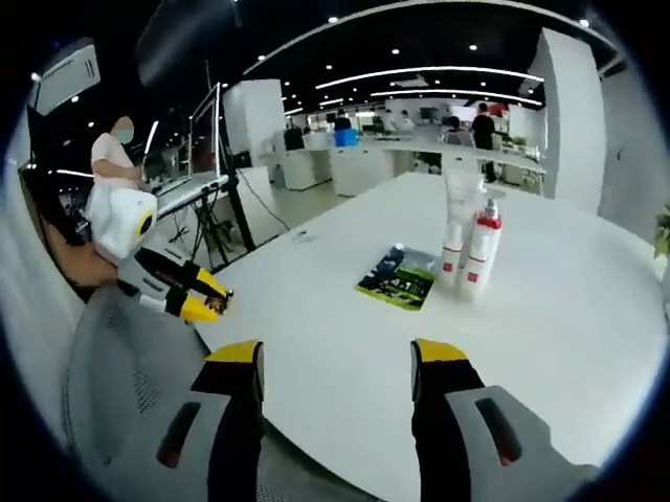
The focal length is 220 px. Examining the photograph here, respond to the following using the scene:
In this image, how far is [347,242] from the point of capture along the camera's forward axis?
505 mm

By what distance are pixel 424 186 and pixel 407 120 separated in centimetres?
530.0

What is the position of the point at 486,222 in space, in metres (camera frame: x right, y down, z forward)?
(0.206, -0.034, 0.254)

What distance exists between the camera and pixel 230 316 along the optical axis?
329 mm

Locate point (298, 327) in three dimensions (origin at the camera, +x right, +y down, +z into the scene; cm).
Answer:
(-5.4, 11.7, 30.1)

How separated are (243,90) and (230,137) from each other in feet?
3.940

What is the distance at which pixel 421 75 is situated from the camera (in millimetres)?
4244

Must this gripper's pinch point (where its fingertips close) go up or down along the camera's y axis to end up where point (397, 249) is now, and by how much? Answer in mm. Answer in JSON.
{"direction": "up", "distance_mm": 50}

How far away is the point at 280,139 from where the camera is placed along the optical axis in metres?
3.681

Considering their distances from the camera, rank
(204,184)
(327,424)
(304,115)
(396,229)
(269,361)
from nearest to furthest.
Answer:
1. (327,424)
2. (269,361)
3. (204,184)
4. (396,229)
5. (304,115)

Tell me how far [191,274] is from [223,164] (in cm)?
50.2

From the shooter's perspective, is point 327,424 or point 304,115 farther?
point 304,115

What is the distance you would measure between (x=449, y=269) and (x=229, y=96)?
17.831ft

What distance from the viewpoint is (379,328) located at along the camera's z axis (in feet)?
0.934

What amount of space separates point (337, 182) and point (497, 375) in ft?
10.539

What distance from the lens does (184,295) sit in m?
0.200

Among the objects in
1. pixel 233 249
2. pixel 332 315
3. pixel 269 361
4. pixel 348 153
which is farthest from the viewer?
pixel 348 153

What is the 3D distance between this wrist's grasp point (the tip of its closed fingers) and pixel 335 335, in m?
0.170

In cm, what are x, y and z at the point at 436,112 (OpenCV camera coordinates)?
(251.9, -341.5, 445.8)

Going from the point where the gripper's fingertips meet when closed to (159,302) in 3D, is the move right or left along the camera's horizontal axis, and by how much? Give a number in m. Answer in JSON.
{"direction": "left", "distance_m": 0.197}

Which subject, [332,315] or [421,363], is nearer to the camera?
[421,363]

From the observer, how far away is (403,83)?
4556mm

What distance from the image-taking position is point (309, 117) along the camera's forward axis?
4.882 meters

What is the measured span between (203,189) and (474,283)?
0.545m

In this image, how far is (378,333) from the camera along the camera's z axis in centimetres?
27.9

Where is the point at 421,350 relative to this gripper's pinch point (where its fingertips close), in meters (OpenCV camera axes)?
(0.029, -0.005, -0.035)

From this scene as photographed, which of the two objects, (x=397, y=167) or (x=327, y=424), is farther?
(x=397, y=167)
